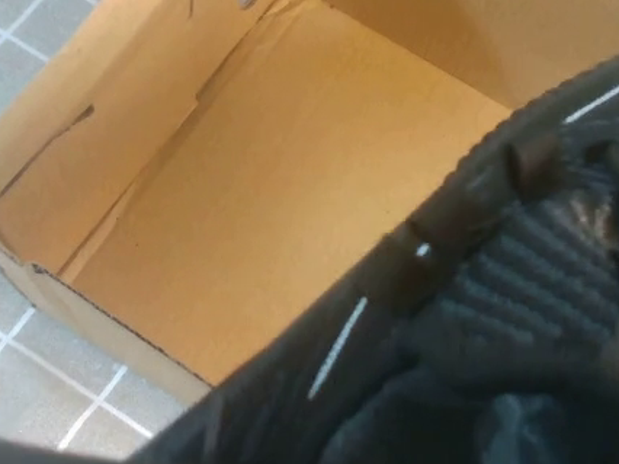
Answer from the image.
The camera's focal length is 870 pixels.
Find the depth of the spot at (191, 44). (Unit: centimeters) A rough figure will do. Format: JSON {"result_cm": 35}
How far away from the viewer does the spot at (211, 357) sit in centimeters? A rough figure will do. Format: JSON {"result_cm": 38}
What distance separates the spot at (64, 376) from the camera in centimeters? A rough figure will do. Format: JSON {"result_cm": 38}
